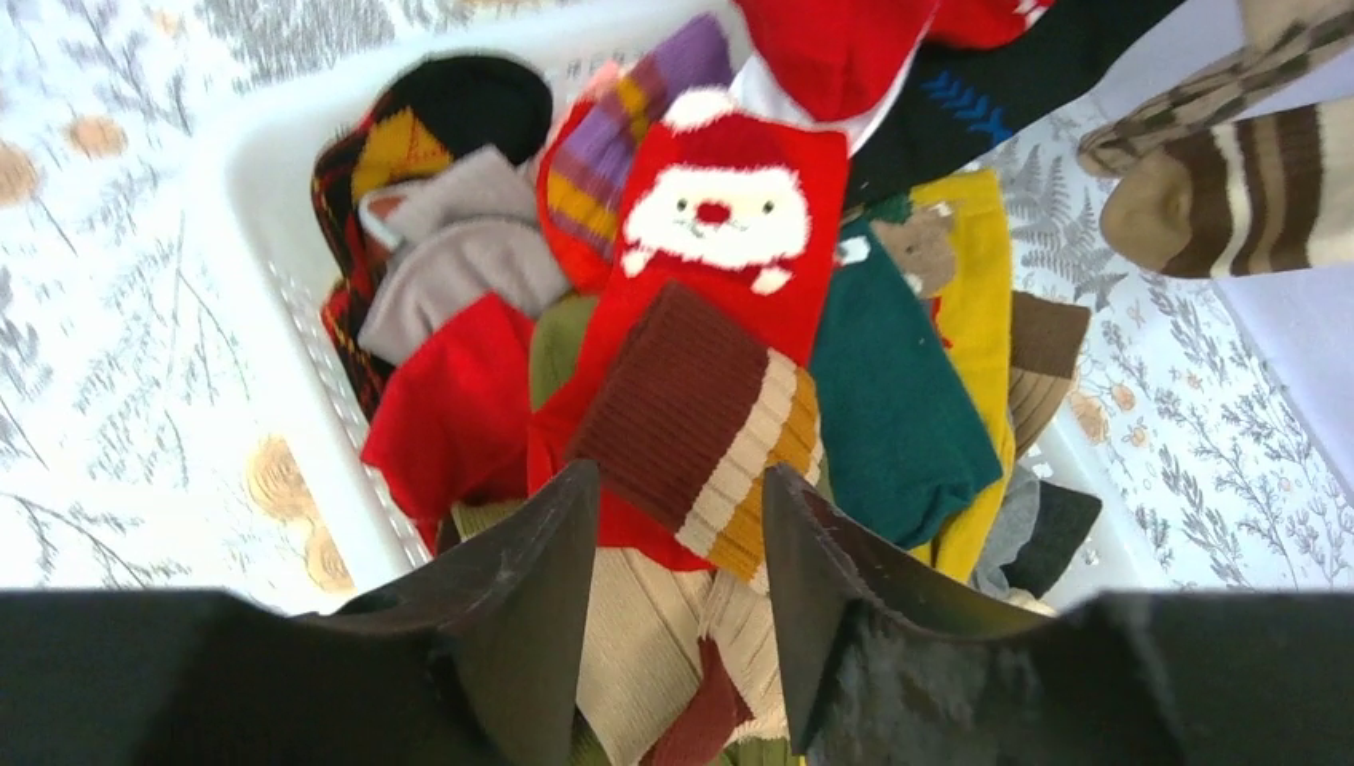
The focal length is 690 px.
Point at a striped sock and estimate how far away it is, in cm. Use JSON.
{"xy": [1228, 206], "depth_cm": 31.0}
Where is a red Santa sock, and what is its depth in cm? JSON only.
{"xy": [730, 200], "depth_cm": 23.0}
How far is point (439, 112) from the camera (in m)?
0.245
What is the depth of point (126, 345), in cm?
28.3
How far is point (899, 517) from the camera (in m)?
0.242
